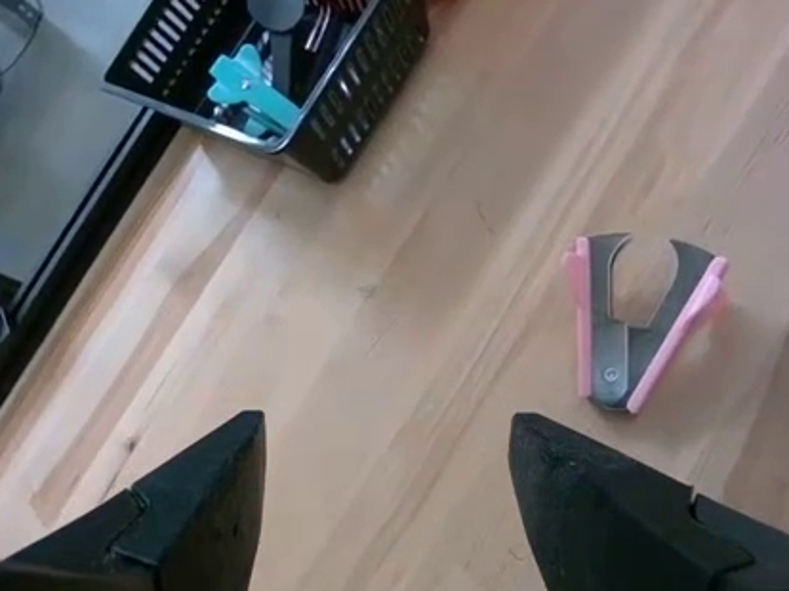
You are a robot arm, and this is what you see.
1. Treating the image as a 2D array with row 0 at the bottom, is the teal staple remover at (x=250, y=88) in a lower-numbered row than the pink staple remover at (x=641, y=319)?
No.
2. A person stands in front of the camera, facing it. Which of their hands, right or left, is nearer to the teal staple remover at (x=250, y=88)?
Right.
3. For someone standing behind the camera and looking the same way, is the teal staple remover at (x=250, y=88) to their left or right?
Left.
